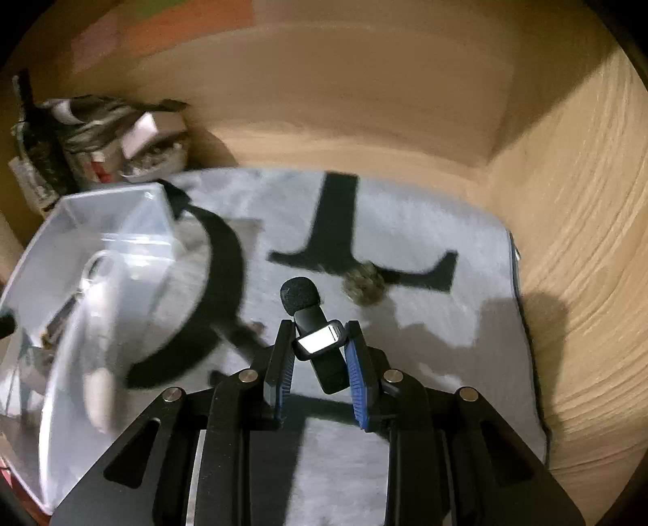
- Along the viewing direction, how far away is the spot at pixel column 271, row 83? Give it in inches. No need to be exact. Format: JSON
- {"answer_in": 10}
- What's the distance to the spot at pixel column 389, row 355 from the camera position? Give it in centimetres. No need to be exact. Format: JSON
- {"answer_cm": 16}
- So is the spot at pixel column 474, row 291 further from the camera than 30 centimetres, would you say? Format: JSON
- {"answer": false}
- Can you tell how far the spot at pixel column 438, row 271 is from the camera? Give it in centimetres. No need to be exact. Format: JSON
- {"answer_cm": 21}
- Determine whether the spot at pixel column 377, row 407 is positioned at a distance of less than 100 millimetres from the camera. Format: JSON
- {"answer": true}
